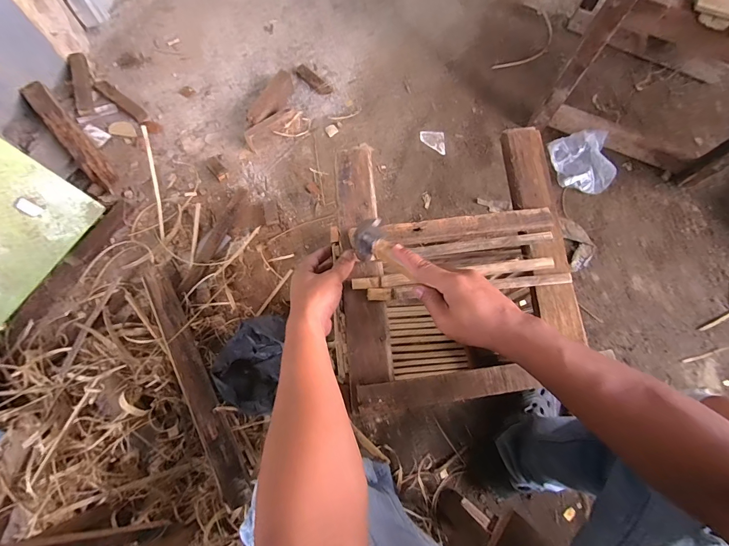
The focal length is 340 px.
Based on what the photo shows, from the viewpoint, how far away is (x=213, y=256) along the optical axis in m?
0.84

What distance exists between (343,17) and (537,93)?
2.191 ft

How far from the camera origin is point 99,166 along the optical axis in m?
0.84

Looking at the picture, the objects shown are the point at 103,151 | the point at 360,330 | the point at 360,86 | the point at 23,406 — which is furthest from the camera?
the point at 360,86

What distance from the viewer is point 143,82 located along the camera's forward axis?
100.9cm

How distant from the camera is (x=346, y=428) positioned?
1.041 ft

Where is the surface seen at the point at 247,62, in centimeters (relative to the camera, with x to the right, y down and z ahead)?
(-35.7, -64.2, 105.2)

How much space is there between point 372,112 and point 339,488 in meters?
0.99

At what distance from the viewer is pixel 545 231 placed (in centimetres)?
50.2

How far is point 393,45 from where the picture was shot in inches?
43.09

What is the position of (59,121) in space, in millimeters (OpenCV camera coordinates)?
(-783, -389, 884)

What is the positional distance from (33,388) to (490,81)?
143.3 cm

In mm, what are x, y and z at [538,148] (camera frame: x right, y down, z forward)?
(268, -193, 532)

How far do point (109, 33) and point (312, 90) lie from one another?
2.127 feet

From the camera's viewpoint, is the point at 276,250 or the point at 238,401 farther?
the point at 276,250

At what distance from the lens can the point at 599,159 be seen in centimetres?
95.9

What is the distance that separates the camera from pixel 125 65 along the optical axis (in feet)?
3.34

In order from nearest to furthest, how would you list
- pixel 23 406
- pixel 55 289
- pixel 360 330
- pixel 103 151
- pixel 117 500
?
1. pixel 360 330
2. pixel 117 500
3. pixel 23 406
4. pixel 55 289
5. pixel 103 151

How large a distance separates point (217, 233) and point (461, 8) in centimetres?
108.7

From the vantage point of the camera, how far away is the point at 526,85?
1076mm

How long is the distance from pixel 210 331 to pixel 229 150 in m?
0.51

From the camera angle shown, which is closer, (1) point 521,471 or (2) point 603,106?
(1) point 521,471

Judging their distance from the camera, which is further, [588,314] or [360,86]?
[360,86]
